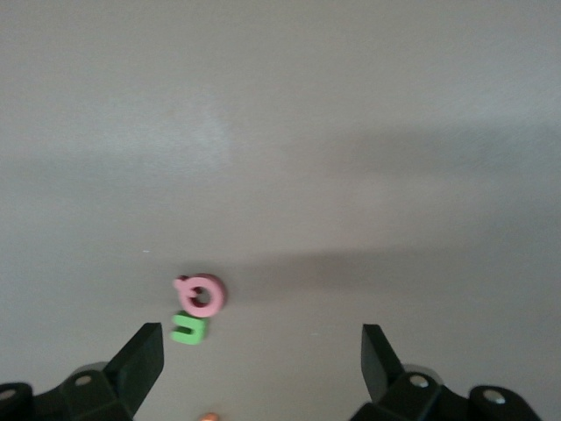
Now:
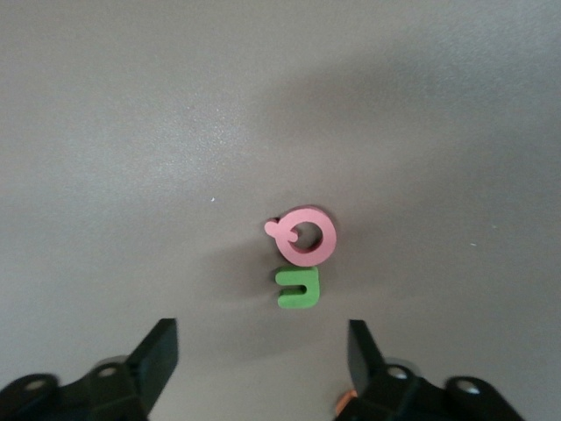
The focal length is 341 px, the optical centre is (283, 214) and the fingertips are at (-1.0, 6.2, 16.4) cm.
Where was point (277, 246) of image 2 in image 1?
[179, 296]
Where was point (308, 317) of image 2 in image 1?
[190, 352]
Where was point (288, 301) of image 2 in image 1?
[178, 337]
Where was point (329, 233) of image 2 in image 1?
[218, 299]
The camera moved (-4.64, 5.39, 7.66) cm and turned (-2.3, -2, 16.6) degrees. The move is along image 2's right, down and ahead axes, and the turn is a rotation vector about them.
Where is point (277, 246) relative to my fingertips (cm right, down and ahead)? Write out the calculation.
Match in image 1: (179, 296)
Lens distortion: small
With the camera's turn undone = (179, 296) rotated by (2.3, 2, -16.6) degrees = (218, 305)
Shift in x = 218 - 277 = -59 px
Pixels from centre = 218 - 283 = -65 px
Depth = (focal length · move right - pixels from centre · move ahead) / shift = (341 · (-4.64) - (-65) · 7.66) / (-59) = (-1582.24 - (-497.9)) / (-59) = -1084.34 / (-59) = 18.4 cm
Right of the camera = (x - centre x) · depth / focal length = (277 - 283) · 18.4 / 341 = -0.3 cm
Down from the camera = (y - centre y) · depth / focal length = (246 - 214) · 18.4 / 341 = 1.7 cm
Offset = (right, down, depth) - fingertips = (-0.3, 1.7, 18.4) - (-1.0, 6.2, 16.4) = (0.7, -4.5, 2.0) cm
Between the fingers? no
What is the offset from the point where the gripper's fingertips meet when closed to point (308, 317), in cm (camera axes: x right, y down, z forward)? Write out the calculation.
Match in image 1: (190, 352)
Lens distortion: small
With the camera's turn undone = (190, 352) rotated by (2.3, 2, -16.6) degrees = (244, 354)
Shift in x = 244 - 308 = -64 px
Pixels from centre = 244 - 283 = -39 px
Depth = (focal length · move right - pixels from centre · move ahead) / shift = (341 · (-4.64) - (-39) · 7.66) / (-64) = (-1582.24 - (-298.74)) / (-64) = -1283.5 / (-64) = 20.1 cm
Right of the camera = (x - centre x) · depth / focal length = (308 - 283) · 20.1 / 341 = 1.5 cm
Down from the camera = (y - centre y) · depth / focal length = (317 - 214) · 20.1 / 341 = 6.1 cm
Offset = (right, down, depth) - fingertips = (1.5, 6.1, 20.1) - (-1.0, 6.2, 16.4) = (2.5, -0.1, 3.7) cm
Between the fingers? no
